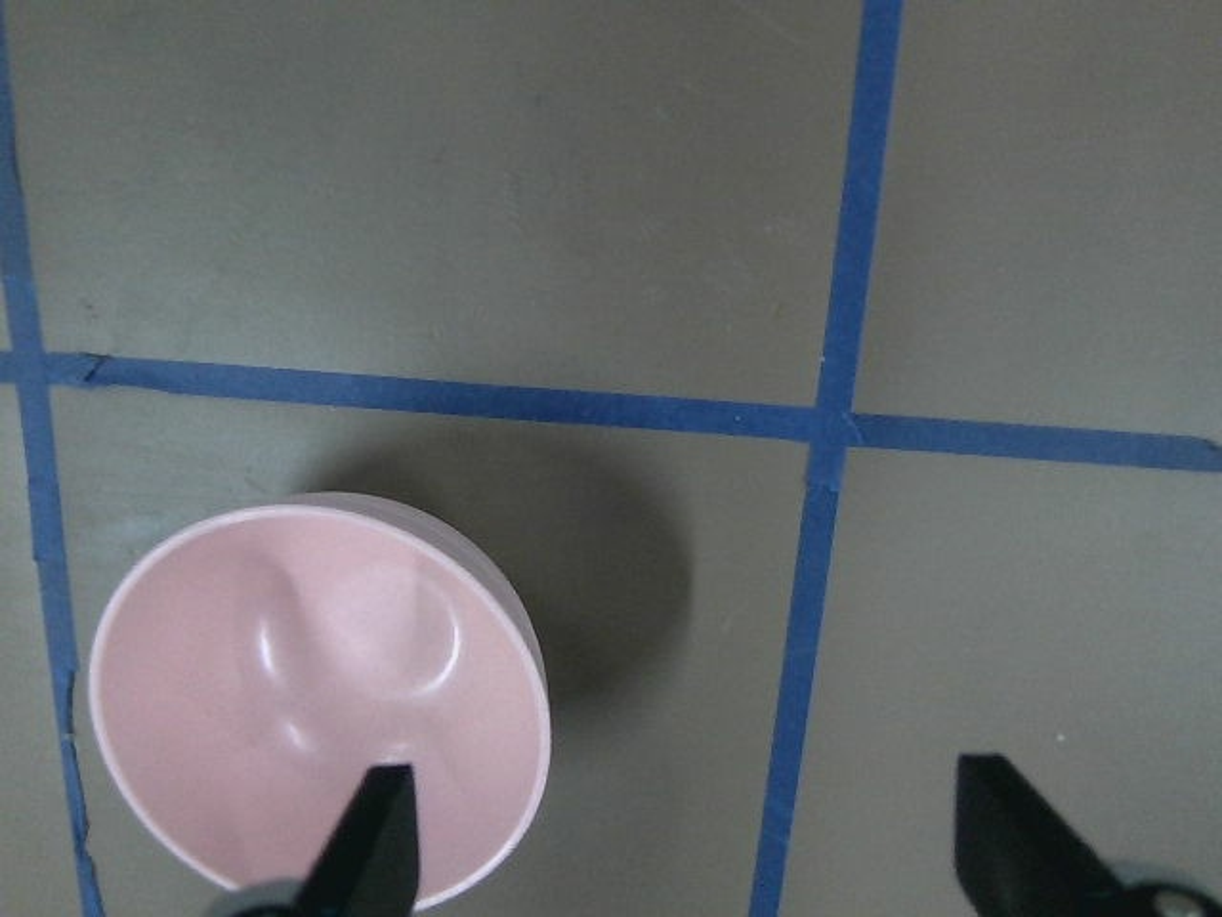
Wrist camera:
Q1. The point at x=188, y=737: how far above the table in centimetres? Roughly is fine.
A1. 4 centimeters

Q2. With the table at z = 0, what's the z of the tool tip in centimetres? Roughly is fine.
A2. 11 centimeters

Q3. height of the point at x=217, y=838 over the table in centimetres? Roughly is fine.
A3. 5 centimeters

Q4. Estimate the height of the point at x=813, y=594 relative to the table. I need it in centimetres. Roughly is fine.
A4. 0 centimeters

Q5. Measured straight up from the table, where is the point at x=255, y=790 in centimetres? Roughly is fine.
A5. 3 centimeters

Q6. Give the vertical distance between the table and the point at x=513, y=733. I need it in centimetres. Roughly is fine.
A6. 4 centimeters

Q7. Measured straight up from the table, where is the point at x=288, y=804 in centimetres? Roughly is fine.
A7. 3 centimeters

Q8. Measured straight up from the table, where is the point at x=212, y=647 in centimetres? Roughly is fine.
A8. 2 centimeters

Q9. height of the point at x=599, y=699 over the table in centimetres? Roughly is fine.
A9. 0 centimeters

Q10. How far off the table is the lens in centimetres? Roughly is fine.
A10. 25 centimeters

